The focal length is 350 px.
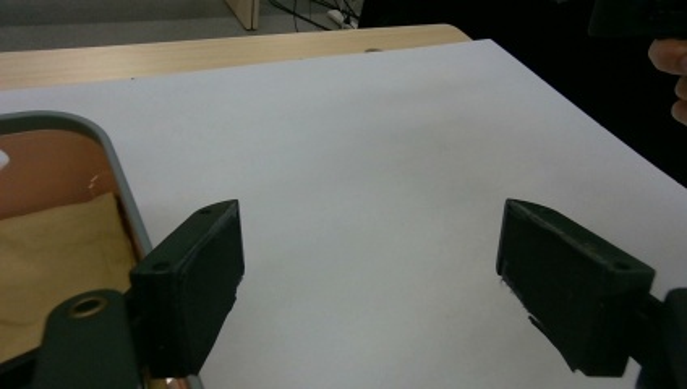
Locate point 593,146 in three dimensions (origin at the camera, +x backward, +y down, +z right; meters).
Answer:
(-0.517, -0.071, 0.371)

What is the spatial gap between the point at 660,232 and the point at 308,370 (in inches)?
17.99

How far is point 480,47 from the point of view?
2.110ft

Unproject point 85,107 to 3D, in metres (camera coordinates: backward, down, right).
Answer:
(-0.332, -0.083, -0.246)

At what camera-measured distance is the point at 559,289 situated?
76mm

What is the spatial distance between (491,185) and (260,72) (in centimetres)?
30.9

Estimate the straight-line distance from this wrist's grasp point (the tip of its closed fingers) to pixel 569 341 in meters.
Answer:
0.060

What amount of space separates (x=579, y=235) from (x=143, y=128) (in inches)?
14.15

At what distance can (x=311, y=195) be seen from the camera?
13.05 inches

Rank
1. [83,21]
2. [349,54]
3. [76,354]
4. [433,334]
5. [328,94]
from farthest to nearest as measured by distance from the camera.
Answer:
[83,21]
[349,54]
[328,94]
[433,334]
[76,354]

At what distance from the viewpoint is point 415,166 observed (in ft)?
1.291

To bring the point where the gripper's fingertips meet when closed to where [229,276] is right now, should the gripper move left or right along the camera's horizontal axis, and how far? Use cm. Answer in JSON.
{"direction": "left", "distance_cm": 3.6}

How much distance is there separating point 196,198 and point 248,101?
0.145 meters

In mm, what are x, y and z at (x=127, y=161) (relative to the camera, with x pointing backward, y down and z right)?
(-305, -29, -189)

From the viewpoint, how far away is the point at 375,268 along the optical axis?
0.298 metres

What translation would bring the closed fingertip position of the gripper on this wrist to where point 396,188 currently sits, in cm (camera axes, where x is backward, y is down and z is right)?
(-25.0, -1.4, 4.4)

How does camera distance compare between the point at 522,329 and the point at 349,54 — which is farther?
the point at 349,54

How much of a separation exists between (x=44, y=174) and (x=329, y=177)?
0.722 ft

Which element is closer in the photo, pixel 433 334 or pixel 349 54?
pixel 433 334

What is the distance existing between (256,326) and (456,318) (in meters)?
0.158

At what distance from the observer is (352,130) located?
0.406 meters

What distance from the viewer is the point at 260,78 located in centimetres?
42.5

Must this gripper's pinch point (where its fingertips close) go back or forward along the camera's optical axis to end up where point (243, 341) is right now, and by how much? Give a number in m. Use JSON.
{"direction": "forward", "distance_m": 0.124}

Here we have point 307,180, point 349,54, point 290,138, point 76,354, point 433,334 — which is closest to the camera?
point 76,354

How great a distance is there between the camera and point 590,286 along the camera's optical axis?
68mm

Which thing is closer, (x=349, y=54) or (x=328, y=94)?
(x=328, y=94)

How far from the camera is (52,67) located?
0.384 meters
